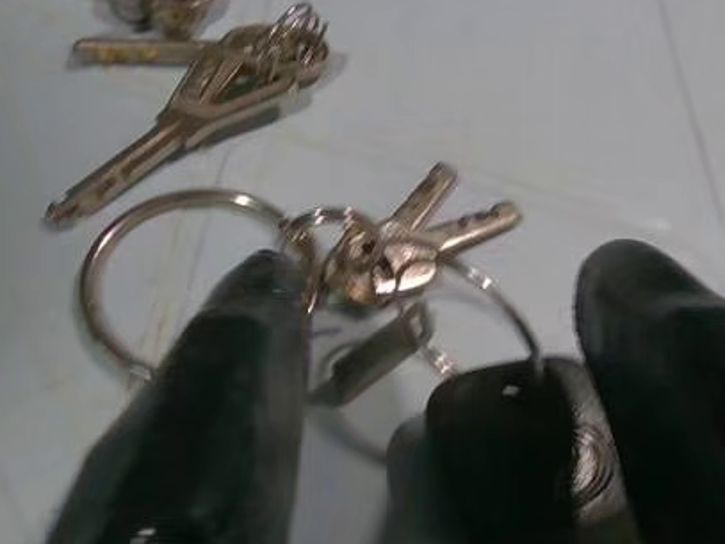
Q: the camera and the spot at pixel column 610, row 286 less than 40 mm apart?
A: No.
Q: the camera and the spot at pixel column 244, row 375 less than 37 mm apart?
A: No.
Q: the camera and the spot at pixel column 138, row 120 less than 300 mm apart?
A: Yes.
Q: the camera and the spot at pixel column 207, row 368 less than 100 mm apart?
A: Yes.
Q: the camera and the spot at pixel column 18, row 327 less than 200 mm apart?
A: Yes.
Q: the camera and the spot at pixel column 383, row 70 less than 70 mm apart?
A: No.
